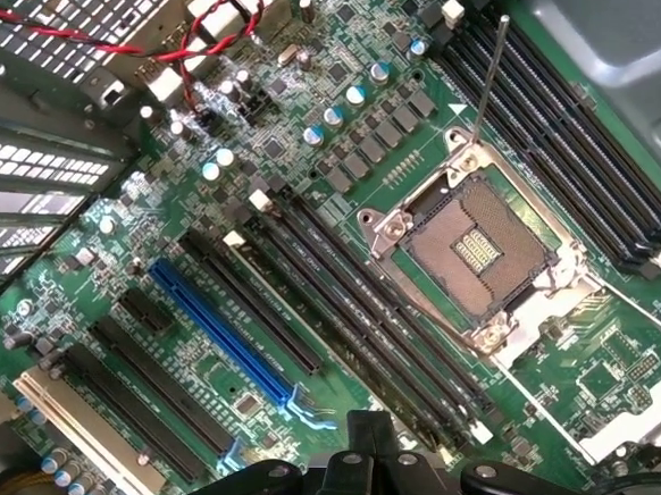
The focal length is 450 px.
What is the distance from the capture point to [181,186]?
21.5 centimetres

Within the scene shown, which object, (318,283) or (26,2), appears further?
(318,283)

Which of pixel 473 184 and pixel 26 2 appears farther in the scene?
pixel 473 184

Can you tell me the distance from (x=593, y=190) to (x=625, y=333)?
0.241 feet

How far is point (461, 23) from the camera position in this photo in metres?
0.192

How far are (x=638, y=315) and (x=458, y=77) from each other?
0.477 feet

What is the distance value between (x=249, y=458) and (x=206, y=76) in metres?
0.188

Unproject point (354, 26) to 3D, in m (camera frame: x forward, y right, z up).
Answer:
(0.208, 0.011, 0.102)

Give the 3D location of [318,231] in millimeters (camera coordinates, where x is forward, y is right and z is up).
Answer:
(209, -6, 8)

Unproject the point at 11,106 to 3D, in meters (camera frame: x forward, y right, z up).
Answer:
(0.141, -0.100, 0.045)

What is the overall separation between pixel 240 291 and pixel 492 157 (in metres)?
0.134

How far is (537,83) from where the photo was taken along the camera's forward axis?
0.206m

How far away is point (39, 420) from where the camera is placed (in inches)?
8.43

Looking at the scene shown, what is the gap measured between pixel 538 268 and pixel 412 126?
0.297ft

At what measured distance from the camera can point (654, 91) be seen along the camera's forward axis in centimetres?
18.4

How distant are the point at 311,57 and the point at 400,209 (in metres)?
0.079

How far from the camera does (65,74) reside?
0.543 feet

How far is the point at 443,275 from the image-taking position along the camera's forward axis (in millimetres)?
214

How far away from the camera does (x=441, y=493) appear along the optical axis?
0.286ft

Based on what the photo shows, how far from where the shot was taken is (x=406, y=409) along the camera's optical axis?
0.209 m
